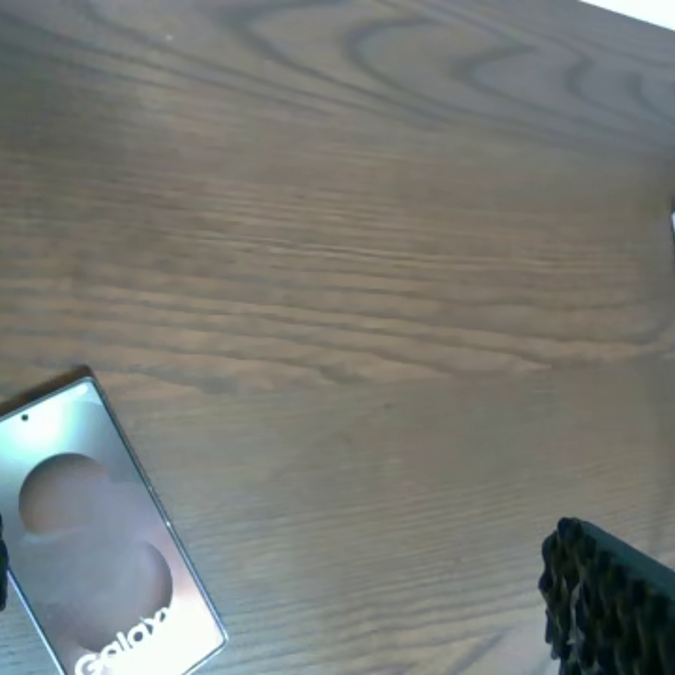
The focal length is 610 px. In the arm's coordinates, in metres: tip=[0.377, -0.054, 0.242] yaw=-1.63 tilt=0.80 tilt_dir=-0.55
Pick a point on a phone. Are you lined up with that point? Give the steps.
Phone: at (107, 587)
Where the gripper would land if lowered straight down: (72, 500)
Gap right in the picture: about 0.021 m
Gap up in the picture: about -0.043 m
Picture right, in the arm's axes = (cos(yaw), sin(yaw)) = (cos(-1.63), sin(-1.63)) = (-0.059, -0.998)
Picture up, in the arm's axes = (-sin(yaw), cos(yaw)) = (0.998, -0.059)
Move = gap right * picture right + gap up * picture up = 0.021 * (-0.059, -0.998) + (-0.043) * (0.998, -0.059) = (-0.044, -0.018) m
New position = tip + move = (0.377, -0.054) + (-0.044, -0.018) = (0.333, -0.072) m
Distance to move = sqrt((-0.044)^2 + (-0.018)^2) = 0.048 m
Lined up (within 0.02 m)? 0.048 >= 0.02, so no
